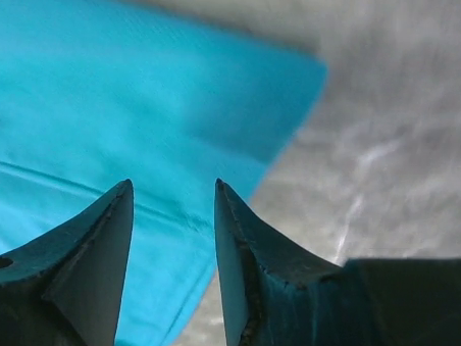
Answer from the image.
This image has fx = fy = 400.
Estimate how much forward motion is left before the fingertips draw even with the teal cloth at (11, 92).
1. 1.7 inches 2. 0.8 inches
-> 1.
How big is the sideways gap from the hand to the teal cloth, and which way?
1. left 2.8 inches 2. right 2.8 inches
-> 1.
